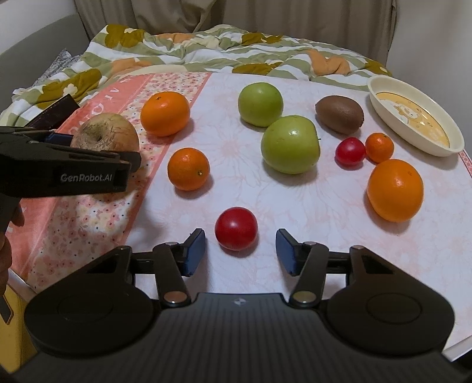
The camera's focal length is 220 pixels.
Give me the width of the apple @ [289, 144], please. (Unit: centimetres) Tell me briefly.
Maybe 5.2 centimetres.
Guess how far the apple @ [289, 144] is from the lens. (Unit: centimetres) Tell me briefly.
About 17.8 centimetres.
